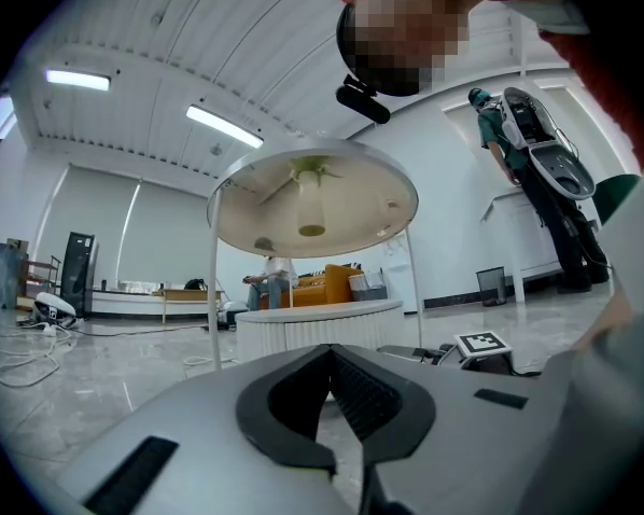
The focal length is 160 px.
measured depth of the round tabletop @ <311, 202>: 14.0 inches.
the point at <415, 250> vs the point at <194, 231> farther: The point at <194, 231>.
the point at <353, 161> distance from viewpoint: 9.6 inches.
more distant: the point at <467, 328> or the point at <200, 260>: The point at <200, 260>.
depth order the point at <378, 217> vs the point at <452, 155> - farther: The point at <452, 155>.
the round tabletop @ <311, 202> ↔ the point at <452, 155> distance: 83.8 inches.
